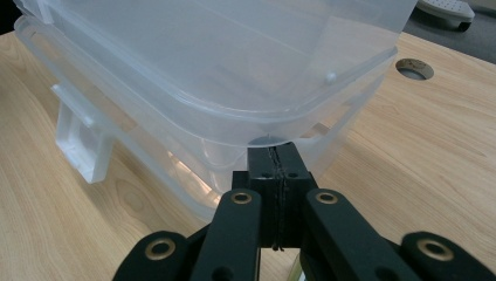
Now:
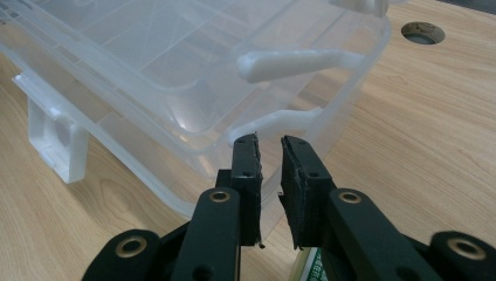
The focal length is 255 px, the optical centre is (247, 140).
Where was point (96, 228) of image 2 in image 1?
[110, 224]
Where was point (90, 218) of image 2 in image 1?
[105, 214]
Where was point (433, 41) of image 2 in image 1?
[423, 77]
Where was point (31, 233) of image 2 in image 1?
[49, 224]
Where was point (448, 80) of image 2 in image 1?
[435, 113]
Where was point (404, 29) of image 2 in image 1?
[398, 64]
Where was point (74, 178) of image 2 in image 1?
[96, 179]
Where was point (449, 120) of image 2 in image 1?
[434, 149]
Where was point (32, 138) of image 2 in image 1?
[58, 140]
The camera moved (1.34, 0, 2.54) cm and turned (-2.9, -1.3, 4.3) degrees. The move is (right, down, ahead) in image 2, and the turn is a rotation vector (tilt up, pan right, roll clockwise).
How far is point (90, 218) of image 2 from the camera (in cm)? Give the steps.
In image 1: (105, 214)
Lens distortion: small
Corrected for the turn = (105, 214) rotated by (2.9, 1.3, -4.3) degrees = (120, 209)
Shift in x = 120 - 90 = 30 px
Pixels from centre = 120 - 247 = -127 px
Depth = (focal length × move right - pixels from centre × move ahead) / shift = (255 × 1.34 - (-127) × 2.54) / 30 = (341.7 - (-322.58)) / 30 = 664.28 / 30 = 22.1 cm
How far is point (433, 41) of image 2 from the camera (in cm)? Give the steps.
In image 1: (423, 77)
Lens distortion: small
Corrected for the turn = (423, 77) rotated by (2.9, 1.3, -4.3) degrees = (429, 48)
Shift in y = 48 - 41 = 7 px, too small to triangulate
Estimated depth ≈ 31.1 cm
